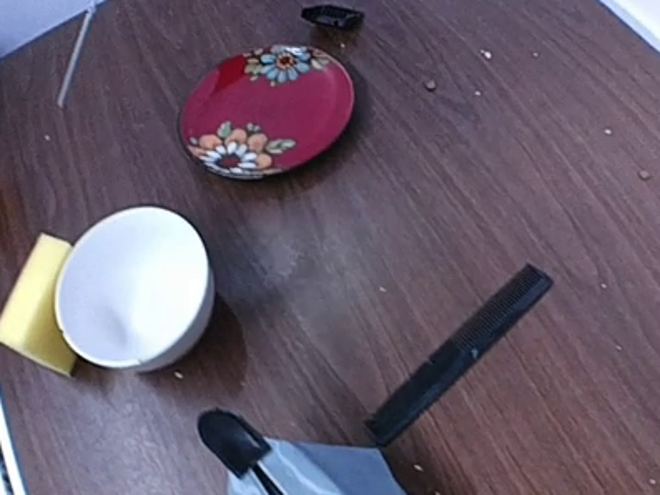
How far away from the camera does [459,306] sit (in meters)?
0.393

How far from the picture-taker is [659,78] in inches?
18.78

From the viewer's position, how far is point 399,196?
0.442 meters

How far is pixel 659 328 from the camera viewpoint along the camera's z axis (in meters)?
0.363

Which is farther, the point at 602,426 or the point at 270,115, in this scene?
the point at 270,115

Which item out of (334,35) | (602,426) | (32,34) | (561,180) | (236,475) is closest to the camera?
(236,475)

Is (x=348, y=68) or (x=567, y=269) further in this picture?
(x=348, y=68)

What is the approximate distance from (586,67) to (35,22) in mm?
687

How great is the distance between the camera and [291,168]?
0.447 meters

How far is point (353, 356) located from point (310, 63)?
0.914ft

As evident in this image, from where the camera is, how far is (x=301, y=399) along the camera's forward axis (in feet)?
1.233

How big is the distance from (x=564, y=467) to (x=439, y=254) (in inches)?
7.02

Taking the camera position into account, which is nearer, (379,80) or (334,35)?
(379,80)

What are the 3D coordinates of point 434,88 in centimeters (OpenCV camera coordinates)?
(9.3, -14.5, 49.4)

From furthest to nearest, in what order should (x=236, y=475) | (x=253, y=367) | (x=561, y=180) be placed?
(x=561, y=180) > (x=253, y=367) > (x=236, y=475)

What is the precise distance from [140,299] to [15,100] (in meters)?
0.346

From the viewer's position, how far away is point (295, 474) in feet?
0.855

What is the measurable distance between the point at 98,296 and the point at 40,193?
17.3cm

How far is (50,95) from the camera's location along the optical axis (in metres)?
0.567

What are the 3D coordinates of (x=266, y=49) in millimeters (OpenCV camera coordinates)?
(-63, -191, 520)

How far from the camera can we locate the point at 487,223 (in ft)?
1.382

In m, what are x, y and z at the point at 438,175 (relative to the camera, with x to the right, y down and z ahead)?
(0.087, -0.059, 0.449)

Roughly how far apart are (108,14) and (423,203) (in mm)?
472
